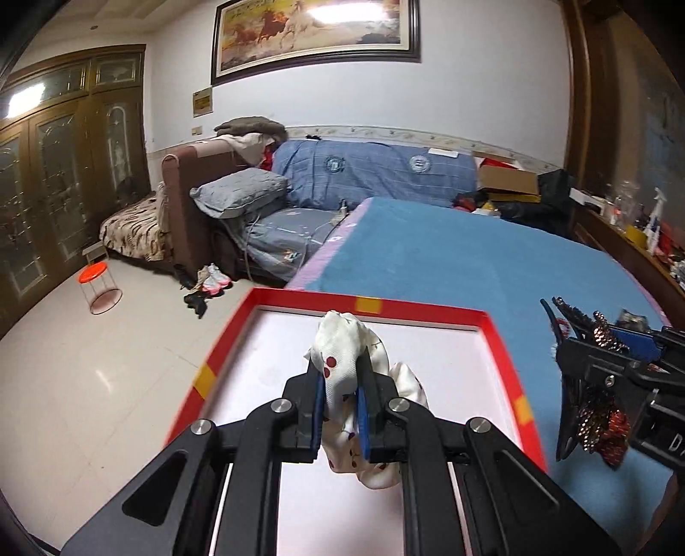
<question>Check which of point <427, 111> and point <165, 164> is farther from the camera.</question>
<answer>point <427, 111></answer>
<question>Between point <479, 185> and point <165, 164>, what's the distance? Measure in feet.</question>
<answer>~6.0 feet</answer>
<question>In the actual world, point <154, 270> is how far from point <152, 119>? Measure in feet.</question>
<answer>~6.9 feet</answer>
